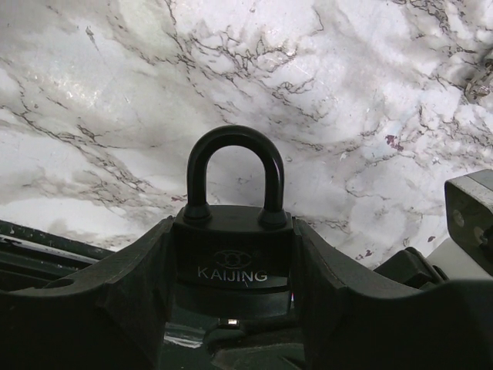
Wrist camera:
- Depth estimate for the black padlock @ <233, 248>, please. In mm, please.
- Estimated at 124 mm.
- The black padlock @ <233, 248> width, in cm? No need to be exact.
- roughly 5 cm
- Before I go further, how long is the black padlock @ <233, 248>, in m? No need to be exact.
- Best guess, 0.08 m.
